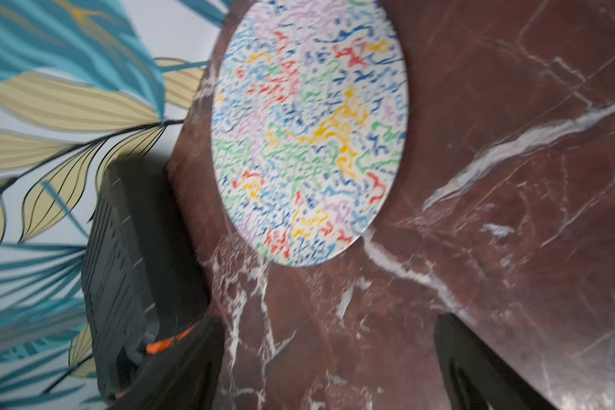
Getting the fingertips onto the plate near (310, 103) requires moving 18 millimeters left, 45 millimeters up and 177 millimeters forward.
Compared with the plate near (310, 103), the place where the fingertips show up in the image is lower.
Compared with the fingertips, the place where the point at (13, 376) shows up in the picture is lower.
